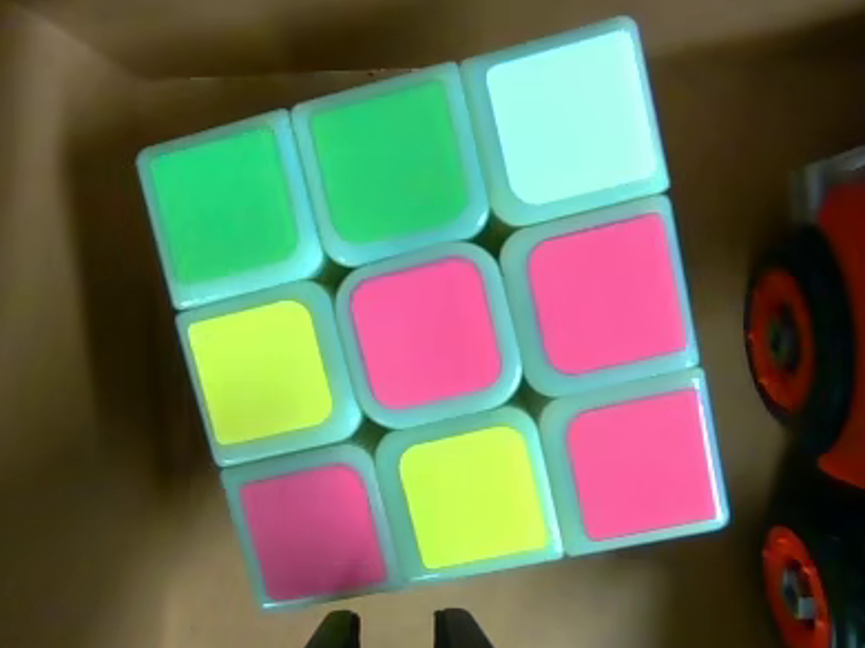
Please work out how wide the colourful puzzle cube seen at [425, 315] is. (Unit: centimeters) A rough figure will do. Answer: 2 cm or so.
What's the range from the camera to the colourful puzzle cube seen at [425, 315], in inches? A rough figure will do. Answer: It's 3 in away.
